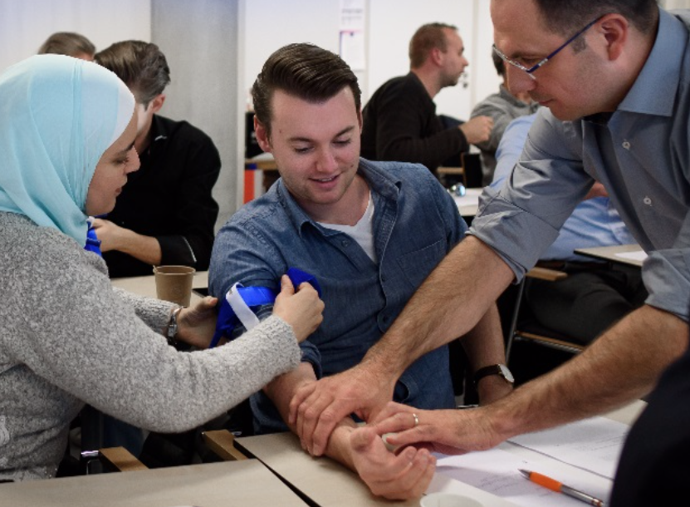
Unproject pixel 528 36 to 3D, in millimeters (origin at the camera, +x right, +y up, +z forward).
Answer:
(369, 435, 1898)

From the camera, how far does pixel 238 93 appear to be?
6.24m

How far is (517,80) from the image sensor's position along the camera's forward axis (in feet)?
6.47

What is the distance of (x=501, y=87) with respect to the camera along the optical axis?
5984mm

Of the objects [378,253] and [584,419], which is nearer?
[584,419]

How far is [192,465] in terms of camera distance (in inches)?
64.7

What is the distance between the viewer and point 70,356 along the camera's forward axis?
1.53 metres

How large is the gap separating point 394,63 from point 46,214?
8.13m

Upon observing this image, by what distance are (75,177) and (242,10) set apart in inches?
187

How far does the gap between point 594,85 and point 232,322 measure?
89 centimetres

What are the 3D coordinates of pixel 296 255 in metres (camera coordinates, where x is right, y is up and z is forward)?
(-0.11, 0.00, 2.17)

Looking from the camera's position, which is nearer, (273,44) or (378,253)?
(378,253)

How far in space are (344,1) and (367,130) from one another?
12.4 ft

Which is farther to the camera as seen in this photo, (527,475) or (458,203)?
(458,203)

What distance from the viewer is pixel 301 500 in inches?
59.5

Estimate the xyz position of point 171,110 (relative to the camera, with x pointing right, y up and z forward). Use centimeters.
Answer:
(-112, 92, 607)

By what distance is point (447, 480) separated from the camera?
157 centimetres

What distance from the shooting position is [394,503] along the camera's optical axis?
1510mm

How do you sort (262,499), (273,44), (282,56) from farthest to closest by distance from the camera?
(273,44) > (282,56) > (262,499)

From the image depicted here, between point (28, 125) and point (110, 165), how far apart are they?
0.17 m

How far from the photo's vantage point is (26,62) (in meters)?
1.66

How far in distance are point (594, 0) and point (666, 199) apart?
0.46 metres

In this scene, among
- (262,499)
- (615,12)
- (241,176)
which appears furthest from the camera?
(241,176)
